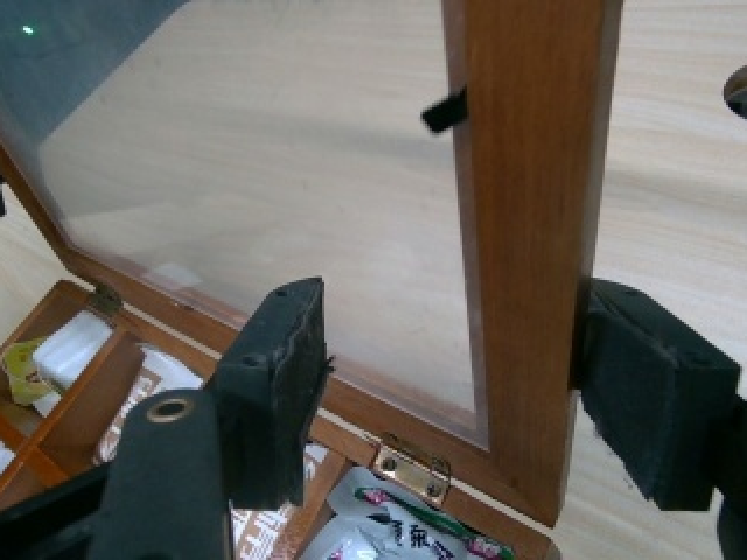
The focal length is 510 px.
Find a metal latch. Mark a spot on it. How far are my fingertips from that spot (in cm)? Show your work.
Where the fingertips would meet: at (445, 309), depth ~ 11.2 cm
Metal latch: at (405, 463), depth ~ 15.2 cm
Ahead = object depth - fingertip depth = 15.2 - 11.2 = 4.0 cm
Right of the fingertips ~ -0.9 cm
Down from the fingertips ~ 4.9 cm
Distance = sqrt(ahead**2 + right**2 + down**2) = sqrt(4.0**2 + (-0.9)**2 + 4.9**2) = 6.4 cm
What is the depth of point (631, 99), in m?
0.270
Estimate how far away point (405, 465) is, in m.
0.152
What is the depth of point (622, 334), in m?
0.076
